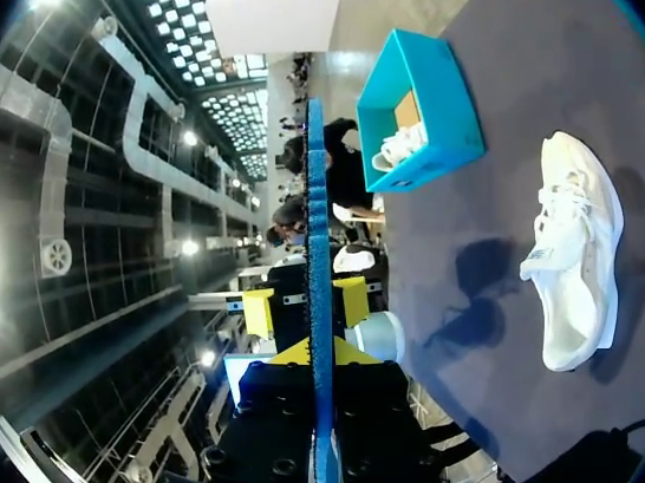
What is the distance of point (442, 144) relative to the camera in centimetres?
36.5

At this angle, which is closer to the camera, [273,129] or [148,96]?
[148,96]

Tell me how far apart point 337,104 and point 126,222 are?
5204 mm

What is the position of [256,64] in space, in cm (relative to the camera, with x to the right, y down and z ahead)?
(-197.5, -533.3, 589.7)

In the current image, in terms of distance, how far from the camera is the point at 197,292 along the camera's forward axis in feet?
23.73

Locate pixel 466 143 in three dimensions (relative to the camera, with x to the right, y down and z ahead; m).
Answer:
(0.259, -0.179, 0.371)

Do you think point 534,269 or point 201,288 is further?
point 201,288

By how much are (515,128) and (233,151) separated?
28.395ft

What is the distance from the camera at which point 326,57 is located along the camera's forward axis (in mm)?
4748

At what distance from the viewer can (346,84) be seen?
3722mm

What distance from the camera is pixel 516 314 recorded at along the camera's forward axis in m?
0.32

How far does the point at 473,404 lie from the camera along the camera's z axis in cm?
40.7

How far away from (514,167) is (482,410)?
0.51 m

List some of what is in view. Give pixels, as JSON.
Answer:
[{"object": "insole", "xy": [316, 216]}, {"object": "shoe", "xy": [575, 265]}]

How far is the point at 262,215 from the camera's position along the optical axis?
8086mm

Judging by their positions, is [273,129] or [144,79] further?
[273,129]

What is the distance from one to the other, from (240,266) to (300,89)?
6.08 m

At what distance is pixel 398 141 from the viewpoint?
1.728 feet
